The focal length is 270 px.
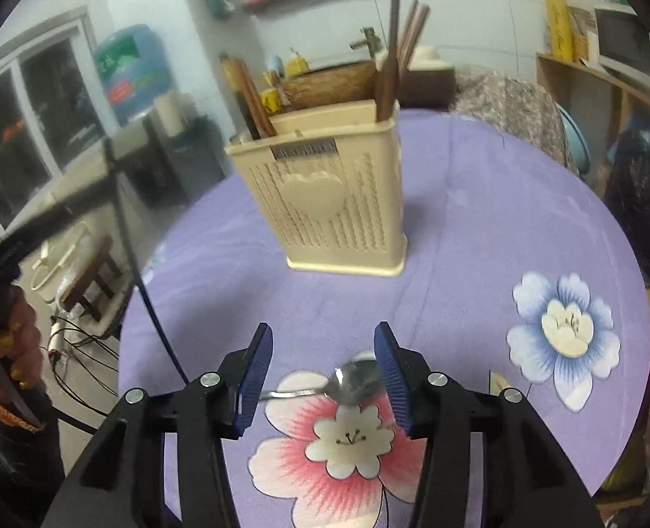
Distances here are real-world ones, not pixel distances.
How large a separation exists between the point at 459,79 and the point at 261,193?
85.8 centimetres

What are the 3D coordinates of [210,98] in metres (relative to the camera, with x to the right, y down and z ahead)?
(-0.462, -0.664, 0.849)

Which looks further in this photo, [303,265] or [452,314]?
[303,265]

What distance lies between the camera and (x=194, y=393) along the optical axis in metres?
0.068

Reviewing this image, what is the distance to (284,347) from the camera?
0.242 metres

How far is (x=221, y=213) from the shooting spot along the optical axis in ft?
1.493

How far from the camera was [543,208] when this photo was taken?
26.4cm

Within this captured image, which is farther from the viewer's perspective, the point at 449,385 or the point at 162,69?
the point at 162,69

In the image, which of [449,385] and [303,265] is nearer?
[449,385]

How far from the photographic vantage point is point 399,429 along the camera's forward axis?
166mm

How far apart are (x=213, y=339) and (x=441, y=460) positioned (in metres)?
0.269

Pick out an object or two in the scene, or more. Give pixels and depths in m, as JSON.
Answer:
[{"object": "dark chopstick", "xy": [388, 75], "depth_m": 0.143}, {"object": "tablecloth", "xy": [473, 241], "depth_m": 0.266}, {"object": "holder", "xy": [322, 198], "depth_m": 0.219}, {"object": "metal spoon", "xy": [357, 381], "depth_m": 0.201}]

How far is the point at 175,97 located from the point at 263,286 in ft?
2.805

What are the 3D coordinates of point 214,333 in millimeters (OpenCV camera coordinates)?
(-122, 78, 271)

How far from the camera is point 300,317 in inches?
10.28

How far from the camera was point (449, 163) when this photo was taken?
0.379 metres

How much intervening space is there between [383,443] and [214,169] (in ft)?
3.915

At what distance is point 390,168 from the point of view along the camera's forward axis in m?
0.183
